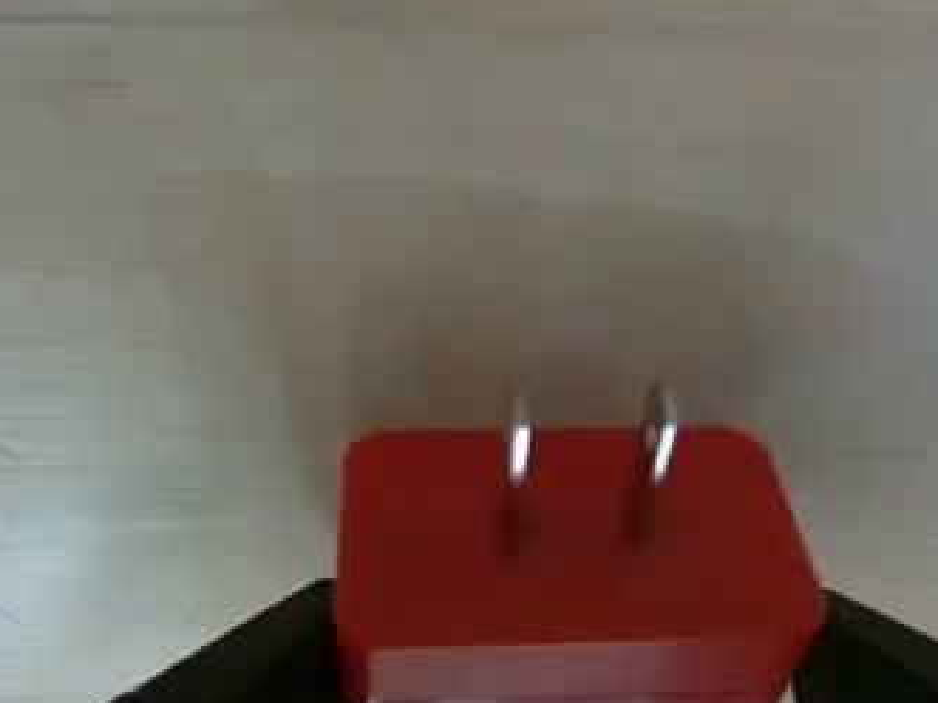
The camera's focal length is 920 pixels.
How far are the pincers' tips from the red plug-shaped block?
about 2.4 centimetres
